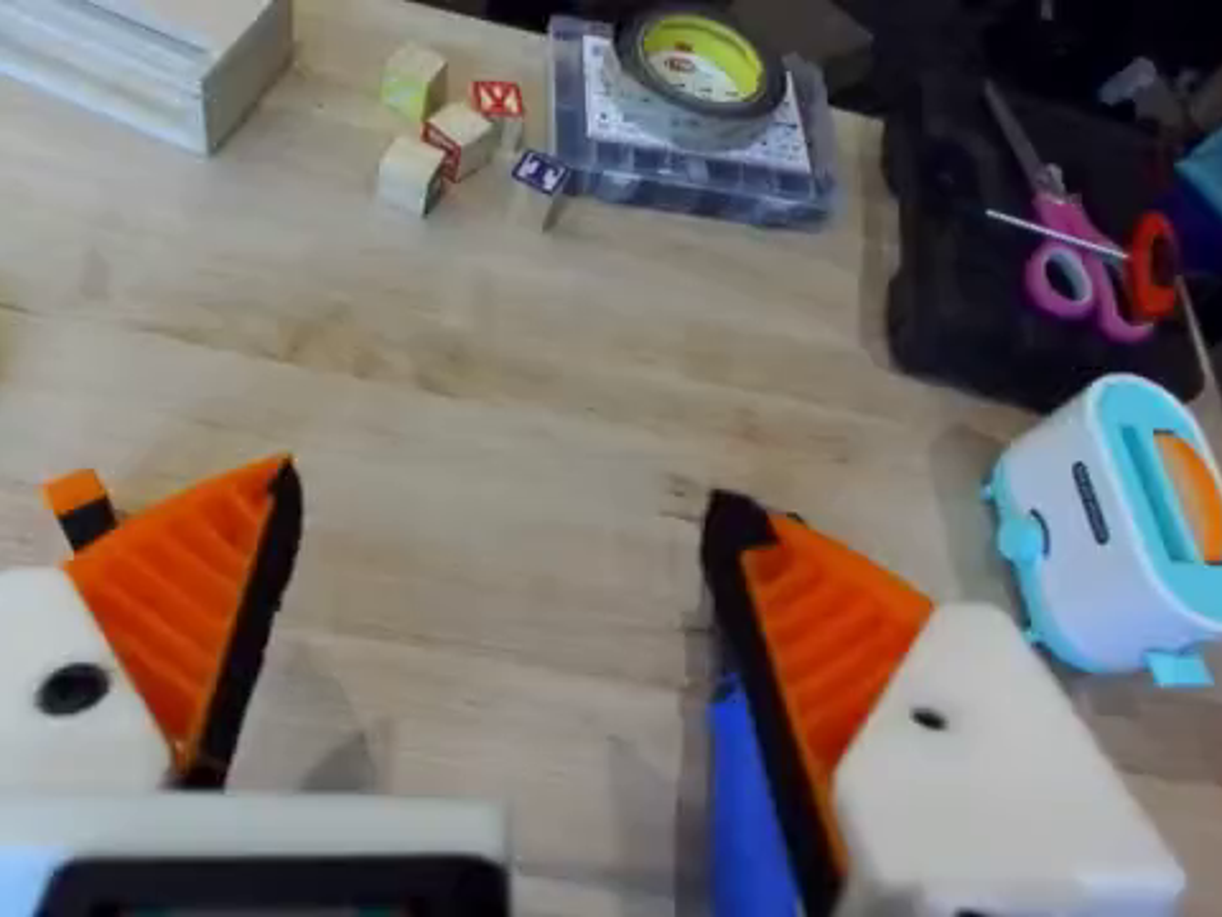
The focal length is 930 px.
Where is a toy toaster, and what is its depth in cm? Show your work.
Position in the image: (1118, 520)
Edge pixels: (1062, 408), (1182, 686)
Size in pixels = sqrt((1182 - 1062)^2 + (686 - 408)^2) = 303 px
Actual size ≈ 14.0 cm
Depth = focal length * actual size / size in pixels = 930 * 14.0 / 303 = 43.0 cm
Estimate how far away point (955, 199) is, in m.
0.561
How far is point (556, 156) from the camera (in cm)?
55.8
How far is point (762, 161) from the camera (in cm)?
58.3
